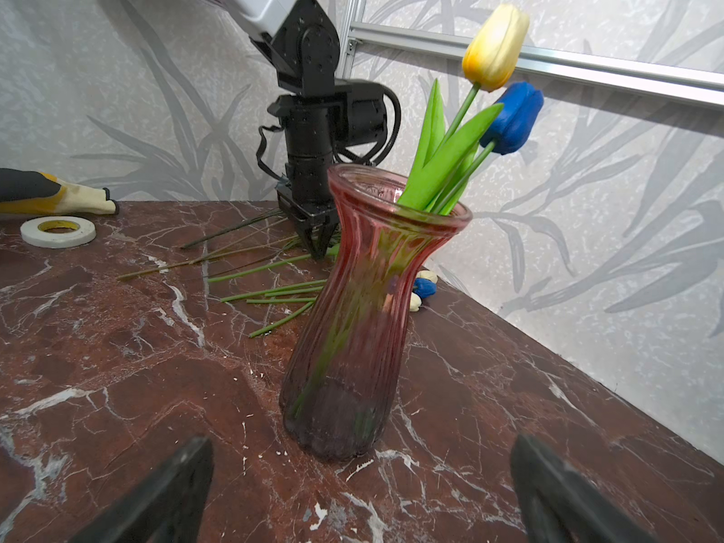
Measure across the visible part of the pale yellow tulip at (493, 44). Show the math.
True size: about 3.0 cm
Opposite edges: (477, 34), (517, 59)
Size in pixels = sqrt((517 - 477)^2 + (59 - 34)^2) = 47 px
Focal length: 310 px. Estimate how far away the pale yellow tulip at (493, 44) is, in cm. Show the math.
Distance = focal length * true size / size in pixels = 310 * 3.0 / 47 = 19.8 cm
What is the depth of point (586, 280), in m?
0.517
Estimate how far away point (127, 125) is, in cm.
56.9
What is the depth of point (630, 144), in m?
0.456
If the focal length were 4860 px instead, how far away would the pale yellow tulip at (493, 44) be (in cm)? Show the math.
Distance = focal length * true size / size in pixels = 4860 * 3.0 / 47 = 310.2 cm
